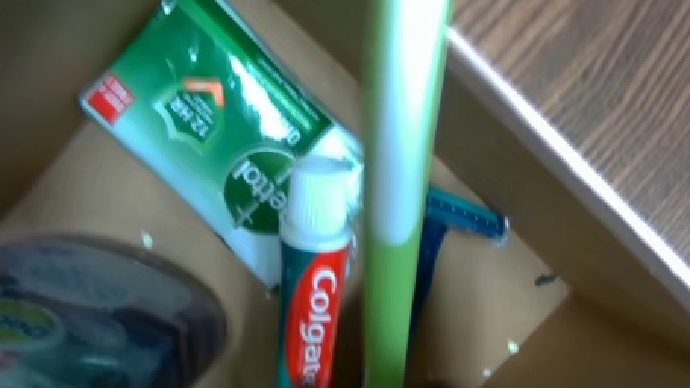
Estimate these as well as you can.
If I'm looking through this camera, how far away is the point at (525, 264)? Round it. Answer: 0.19 m
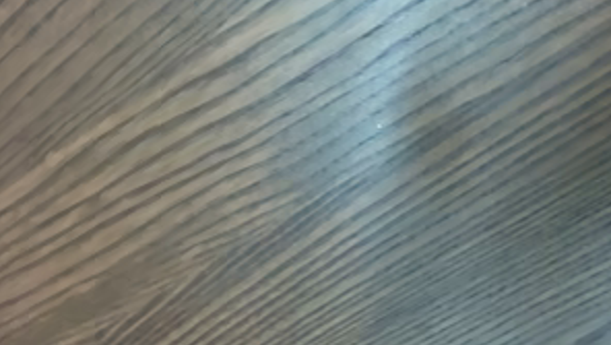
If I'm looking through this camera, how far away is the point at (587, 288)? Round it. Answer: 0.23 m
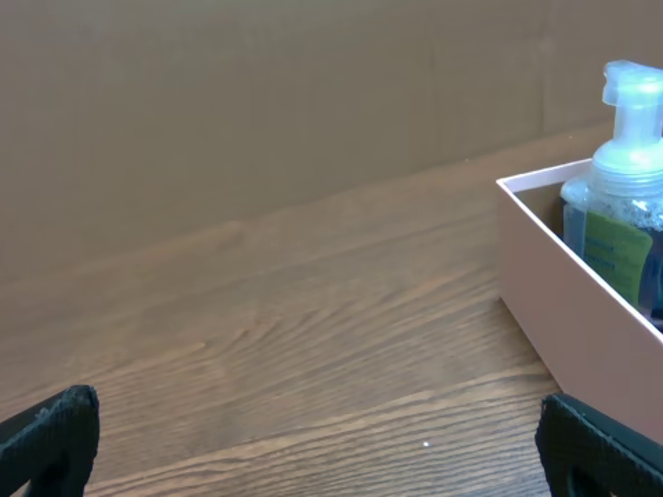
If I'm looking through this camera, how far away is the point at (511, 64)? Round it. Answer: 0.57 m
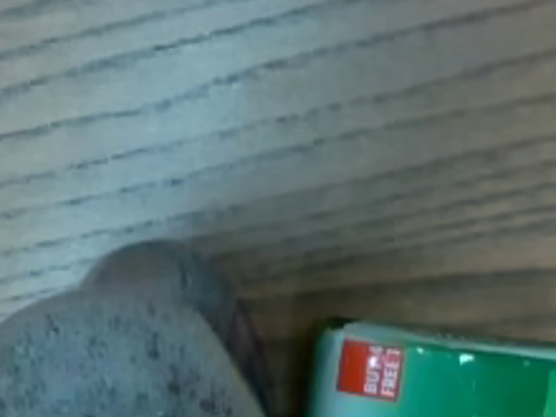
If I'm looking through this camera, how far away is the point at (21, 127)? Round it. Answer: 0.19 m
